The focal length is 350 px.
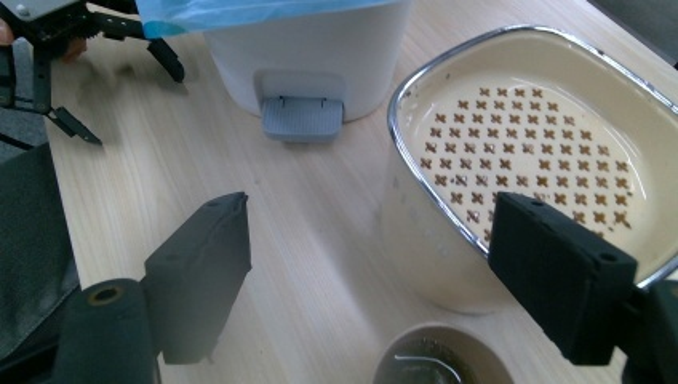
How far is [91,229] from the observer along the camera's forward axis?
0.28 m

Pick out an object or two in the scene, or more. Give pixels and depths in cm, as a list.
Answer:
- cup [442,359]: 20.0 cm
- basket [530,151]: 19.9 cm

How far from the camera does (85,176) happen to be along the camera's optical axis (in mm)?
298

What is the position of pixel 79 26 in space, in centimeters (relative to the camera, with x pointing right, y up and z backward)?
(-21.3, 13.7, -28.4)

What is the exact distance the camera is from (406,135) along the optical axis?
190 mm

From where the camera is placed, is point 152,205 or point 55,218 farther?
point 55,218

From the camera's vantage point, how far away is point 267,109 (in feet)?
0.98

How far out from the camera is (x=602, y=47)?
0.39 metres

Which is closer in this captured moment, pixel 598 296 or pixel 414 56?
pixel 598 296

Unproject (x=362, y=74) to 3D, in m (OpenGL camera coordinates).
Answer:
(0.019, 0.093, -0.272)

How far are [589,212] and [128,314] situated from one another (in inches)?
8.27

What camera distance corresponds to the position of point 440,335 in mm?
187

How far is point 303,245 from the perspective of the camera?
27.7cm

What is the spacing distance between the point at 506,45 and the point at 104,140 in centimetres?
33.5

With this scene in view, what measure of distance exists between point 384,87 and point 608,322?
0.894 ft

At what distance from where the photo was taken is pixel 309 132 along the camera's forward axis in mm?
290

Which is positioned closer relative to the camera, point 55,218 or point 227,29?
point 227,29

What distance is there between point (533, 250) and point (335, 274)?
7.77 inches
